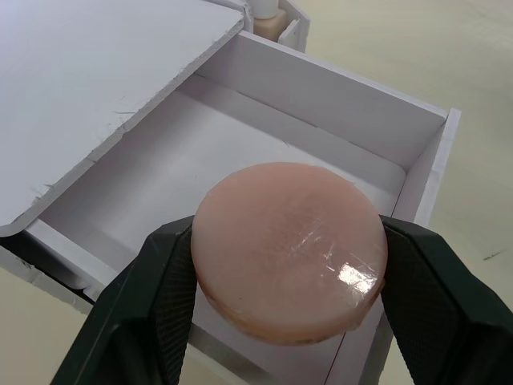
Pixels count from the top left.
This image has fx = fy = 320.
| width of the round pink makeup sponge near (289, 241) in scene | 2.0 inches |
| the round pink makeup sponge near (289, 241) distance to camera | 3.3 inches |
